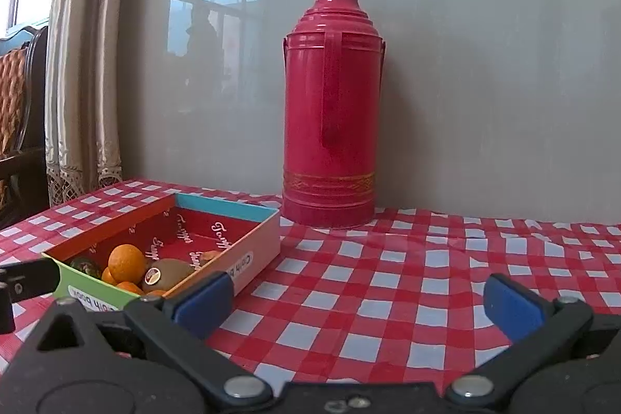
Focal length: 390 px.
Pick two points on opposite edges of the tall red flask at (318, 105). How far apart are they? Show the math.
Actual span ≈ 13.6 cm
Opposite edges: (285, 105), (378, 106)
Span in pixels = √((378 − 285)² + (106 − 105)²) = 93 px
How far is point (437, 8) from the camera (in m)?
0.601
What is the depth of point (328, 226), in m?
0.557
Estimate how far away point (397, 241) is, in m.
0.511
